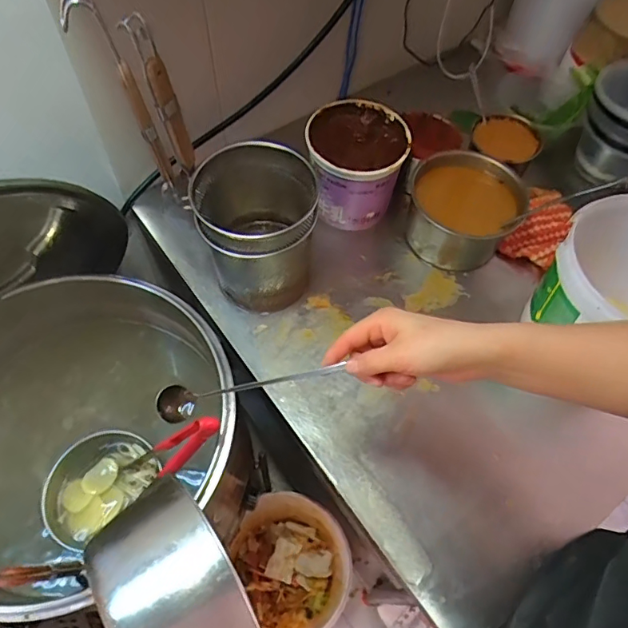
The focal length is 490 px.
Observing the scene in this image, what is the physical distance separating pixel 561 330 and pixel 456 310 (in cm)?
34.8

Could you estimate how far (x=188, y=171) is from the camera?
0.650 m

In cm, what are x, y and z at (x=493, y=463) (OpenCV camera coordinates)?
(23.1, 19.2, 63.7)

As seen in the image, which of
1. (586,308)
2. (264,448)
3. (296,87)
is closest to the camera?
(586,308)

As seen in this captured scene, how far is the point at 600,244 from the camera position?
0.704 meters

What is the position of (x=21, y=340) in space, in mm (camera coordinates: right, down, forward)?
(-448, 41, 757)

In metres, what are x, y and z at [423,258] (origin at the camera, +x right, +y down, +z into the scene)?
(0.179, -0.091, 0.806)

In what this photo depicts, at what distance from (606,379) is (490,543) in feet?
0.968

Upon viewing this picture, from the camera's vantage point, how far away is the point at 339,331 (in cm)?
72.6

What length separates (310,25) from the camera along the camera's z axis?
3.168 feet

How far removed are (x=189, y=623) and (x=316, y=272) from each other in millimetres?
522

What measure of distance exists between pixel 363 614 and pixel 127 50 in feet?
4.345

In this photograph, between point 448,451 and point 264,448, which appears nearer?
point 448,451

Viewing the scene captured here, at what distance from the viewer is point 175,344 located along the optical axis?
32.40 inches

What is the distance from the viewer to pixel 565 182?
96.0cm

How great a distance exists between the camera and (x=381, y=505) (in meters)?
0.610

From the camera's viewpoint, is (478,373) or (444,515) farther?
(444,515)

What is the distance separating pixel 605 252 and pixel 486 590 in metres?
0.490

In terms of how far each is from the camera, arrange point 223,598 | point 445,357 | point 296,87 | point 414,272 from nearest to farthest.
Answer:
point 223,598 → point 445,357 → point 414,272 → point 296,87

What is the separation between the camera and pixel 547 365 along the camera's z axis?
0.421m

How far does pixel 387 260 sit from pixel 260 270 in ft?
0.759

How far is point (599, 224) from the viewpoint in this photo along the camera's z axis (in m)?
0.667

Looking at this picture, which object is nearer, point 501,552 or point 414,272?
point 501,552
